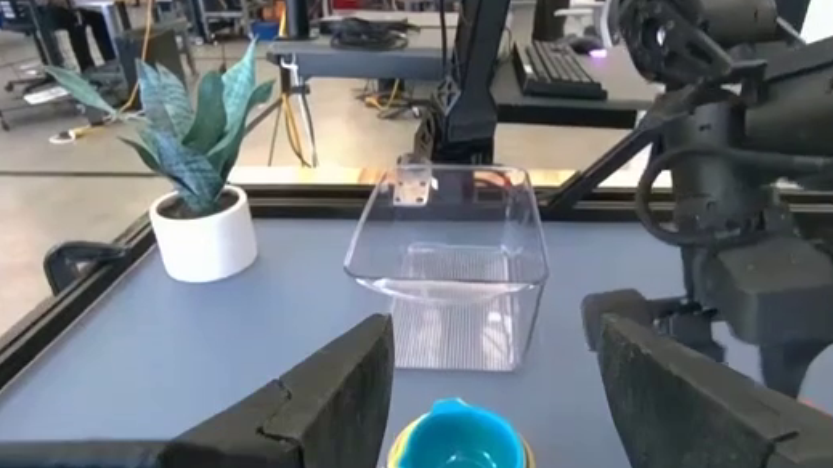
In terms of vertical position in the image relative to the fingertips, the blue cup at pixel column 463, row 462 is further down.
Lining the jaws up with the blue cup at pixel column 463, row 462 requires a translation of 0.00 metres to the left and 0.19 metres down.
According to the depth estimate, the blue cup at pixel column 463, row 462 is 0.33 metres from the camera.
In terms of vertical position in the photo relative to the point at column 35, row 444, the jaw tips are further up.
